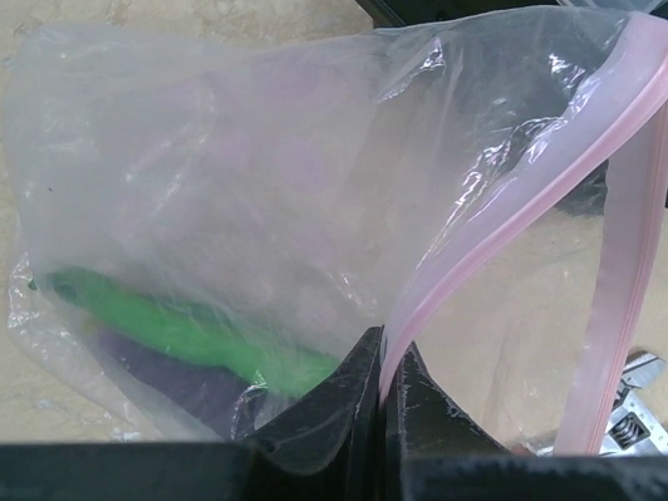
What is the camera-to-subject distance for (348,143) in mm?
323

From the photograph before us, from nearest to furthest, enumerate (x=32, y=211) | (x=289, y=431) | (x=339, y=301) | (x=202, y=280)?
(x=289, y=431), (x=339, y=301), (x=202, y=280), (x=32, y=211)

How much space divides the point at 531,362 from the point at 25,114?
1.207ft

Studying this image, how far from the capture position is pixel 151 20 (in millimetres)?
376

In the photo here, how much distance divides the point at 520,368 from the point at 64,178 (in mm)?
323

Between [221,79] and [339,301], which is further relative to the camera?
[221,79]

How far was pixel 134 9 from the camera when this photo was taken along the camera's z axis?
377 millimetres

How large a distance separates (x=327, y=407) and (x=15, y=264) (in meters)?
0.350

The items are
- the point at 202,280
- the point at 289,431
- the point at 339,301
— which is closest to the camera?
the point at 289,431

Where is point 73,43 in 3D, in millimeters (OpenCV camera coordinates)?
(-166, -134, 378)

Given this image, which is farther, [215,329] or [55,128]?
[55,128]

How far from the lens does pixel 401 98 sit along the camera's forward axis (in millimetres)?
298

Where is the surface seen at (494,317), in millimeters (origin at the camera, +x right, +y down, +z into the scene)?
(109, 45, 355)

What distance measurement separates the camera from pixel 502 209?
11.5cm

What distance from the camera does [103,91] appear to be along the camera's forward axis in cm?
37.3

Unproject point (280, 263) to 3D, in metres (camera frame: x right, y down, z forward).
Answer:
(-0.031, 0.008, 0.341)

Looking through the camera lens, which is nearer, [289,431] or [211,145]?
[289,431]

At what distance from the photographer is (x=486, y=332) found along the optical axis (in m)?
0.356

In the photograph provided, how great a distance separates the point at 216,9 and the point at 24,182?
0.167m

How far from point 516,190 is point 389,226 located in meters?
0.203

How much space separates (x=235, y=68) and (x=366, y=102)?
0.098m

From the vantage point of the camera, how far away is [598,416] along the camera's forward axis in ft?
0.553

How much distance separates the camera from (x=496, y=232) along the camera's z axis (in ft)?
0.379
